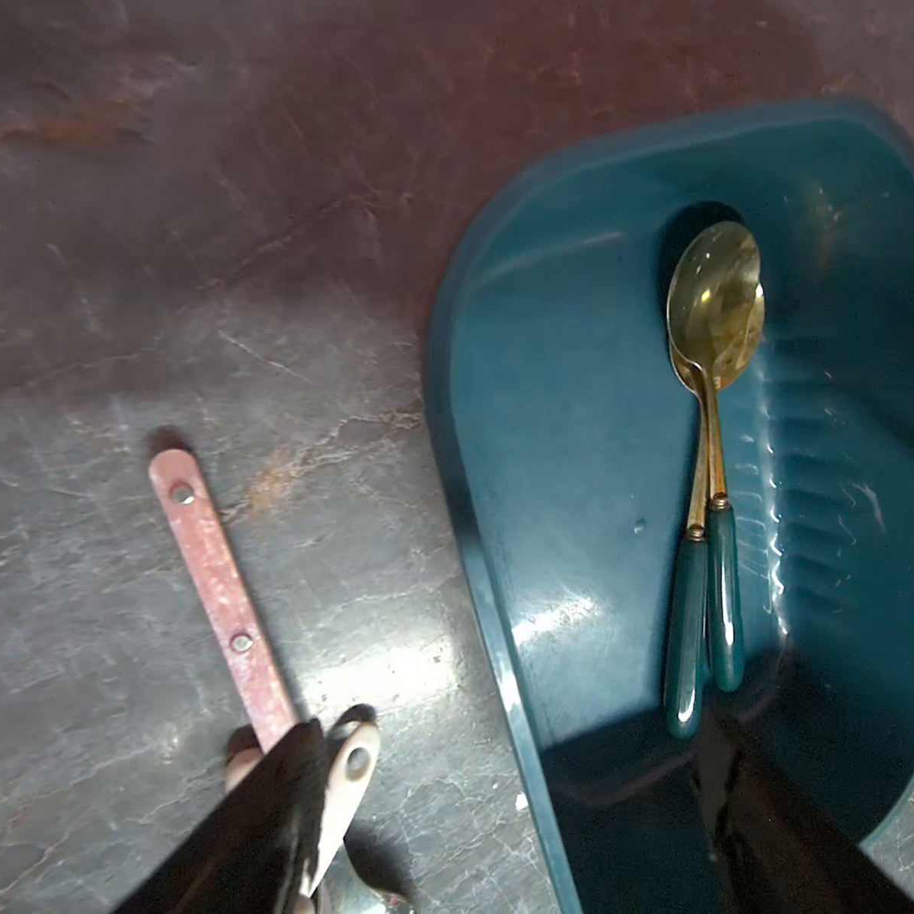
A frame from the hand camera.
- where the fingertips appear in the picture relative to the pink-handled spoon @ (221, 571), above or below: below
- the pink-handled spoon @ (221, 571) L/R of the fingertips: left
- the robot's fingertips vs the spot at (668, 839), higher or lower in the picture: higher
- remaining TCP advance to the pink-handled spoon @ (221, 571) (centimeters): 5.8
